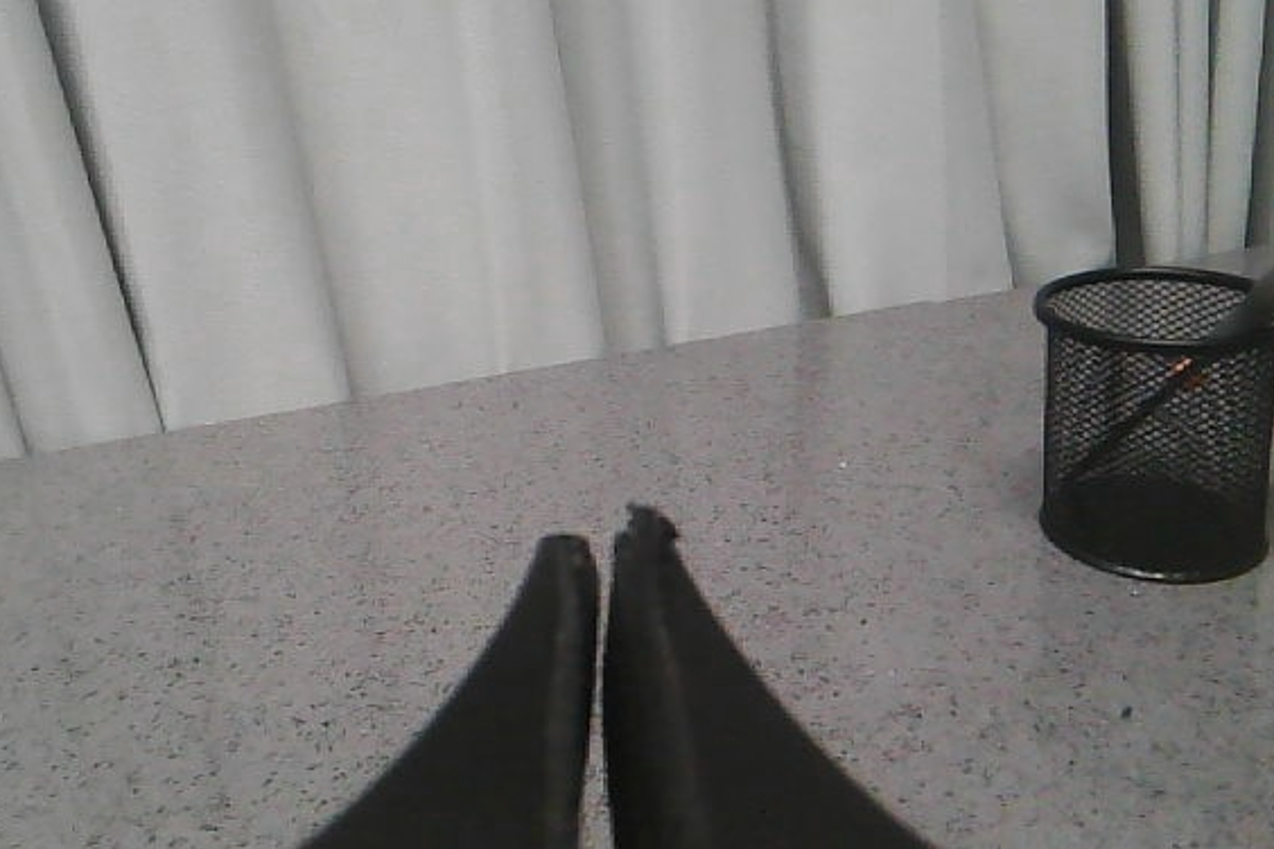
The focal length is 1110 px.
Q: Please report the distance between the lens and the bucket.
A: 398 millimetres
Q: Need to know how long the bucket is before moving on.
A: 121 millimetres
